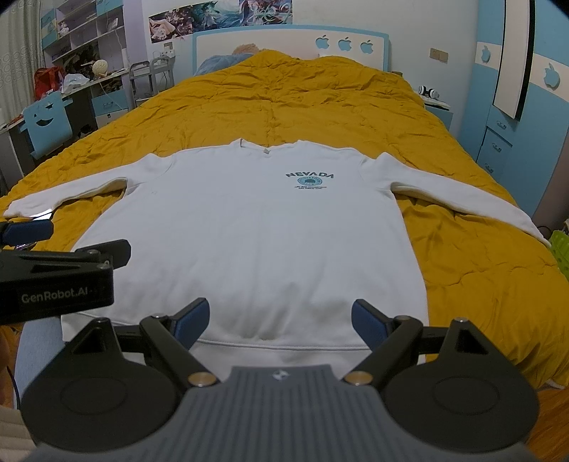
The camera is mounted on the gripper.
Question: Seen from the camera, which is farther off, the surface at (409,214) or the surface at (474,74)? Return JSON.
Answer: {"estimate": "surface at (474,74)"}

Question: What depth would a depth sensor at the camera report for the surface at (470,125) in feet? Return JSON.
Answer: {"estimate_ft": 5.4}

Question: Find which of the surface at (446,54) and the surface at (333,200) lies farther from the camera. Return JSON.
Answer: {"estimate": "surface at (446,54)"}

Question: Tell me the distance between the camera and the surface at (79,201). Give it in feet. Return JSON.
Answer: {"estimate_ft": 1.6}

